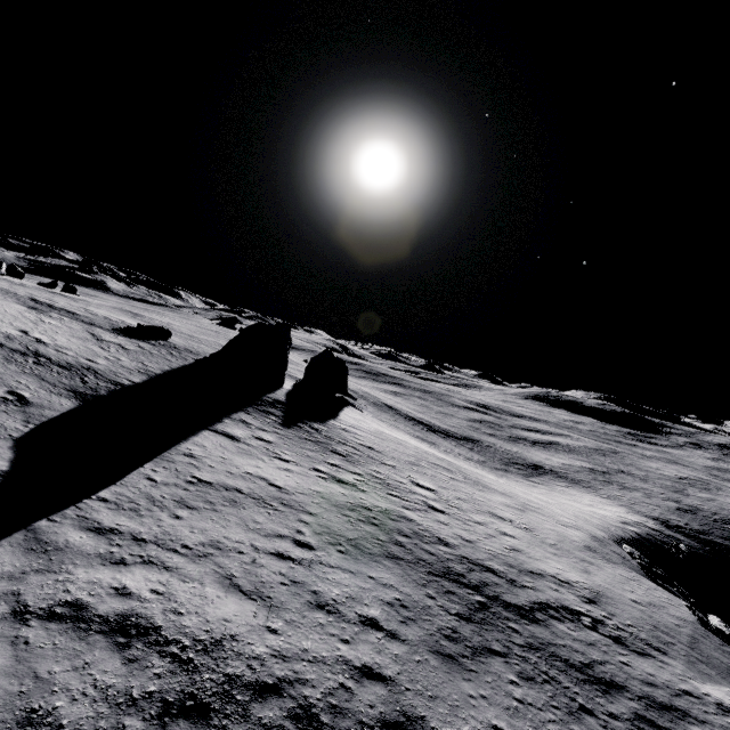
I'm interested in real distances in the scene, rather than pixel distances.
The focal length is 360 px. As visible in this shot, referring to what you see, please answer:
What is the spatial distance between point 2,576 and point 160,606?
3.26 m

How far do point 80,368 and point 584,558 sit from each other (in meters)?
29.5

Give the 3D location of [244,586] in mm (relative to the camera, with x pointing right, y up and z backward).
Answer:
(-3137, -5784, -9516)

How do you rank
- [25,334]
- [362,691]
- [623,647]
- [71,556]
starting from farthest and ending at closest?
[25,334] > [623,647] > [71,556] > [362,691]

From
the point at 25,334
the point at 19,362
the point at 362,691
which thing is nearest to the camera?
the point at 362,691

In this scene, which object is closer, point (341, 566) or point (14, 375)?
point (341, 566)

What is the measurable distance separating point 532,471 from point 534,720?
67.0m

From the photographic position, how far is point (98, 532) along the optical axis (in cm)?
983

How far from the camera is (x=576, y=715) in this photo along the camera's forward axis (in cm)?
884

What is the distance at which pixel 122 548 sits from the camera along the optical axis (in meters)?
9.59

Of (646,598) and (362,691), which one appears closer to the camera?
(362,691)

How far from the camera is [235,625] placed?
8266mm

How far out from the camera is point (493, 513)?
2123 cm

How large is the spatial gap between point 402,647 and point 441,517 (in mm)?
9105

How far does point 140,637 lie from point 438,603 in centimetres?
808

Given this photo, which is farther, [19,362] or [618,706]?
[19,362]

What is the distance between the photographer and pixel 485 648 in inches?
396

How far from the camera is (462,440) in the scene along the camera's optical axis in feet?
250

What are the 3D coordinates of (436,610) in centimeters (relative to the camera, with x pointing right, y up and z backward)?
(213, -736, -1093)

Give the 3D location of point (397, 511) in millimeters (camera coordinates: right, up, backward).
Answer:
(1489, -6714, -16719)

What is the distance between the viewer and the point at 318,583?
10477 millimetres

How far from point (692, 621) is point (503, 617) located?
11.1 m

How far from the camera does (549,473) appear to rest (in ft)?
227
